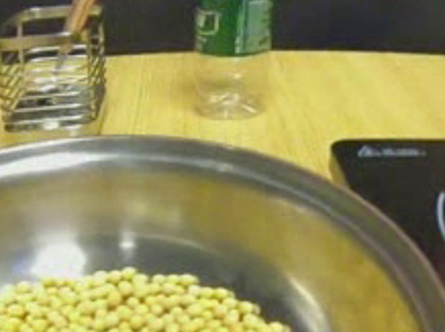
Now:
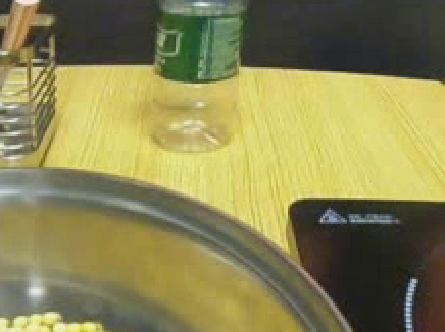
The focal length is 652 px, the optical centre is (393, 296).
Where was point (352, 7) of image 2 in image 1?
out of view
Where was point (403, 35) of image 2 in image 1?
[411, 16]
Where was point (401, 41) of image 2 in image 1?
[409, 21]
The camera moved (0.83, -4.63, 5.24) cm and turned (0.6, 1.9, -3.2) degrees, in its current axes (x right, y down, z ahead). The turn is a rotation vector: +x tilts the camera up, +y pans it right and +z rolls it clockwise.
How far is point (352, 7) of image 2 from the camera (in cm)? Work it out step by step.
Same point in image 1: out of view, so can't triangulate
Estimated depth ≈ 63.1 cm
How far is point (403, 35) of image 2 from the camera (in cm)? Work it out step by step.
Same point in image 1: (411, 16)
Lens distortion: too large to triangulate
Estimated depth ≈ 67.0 cm
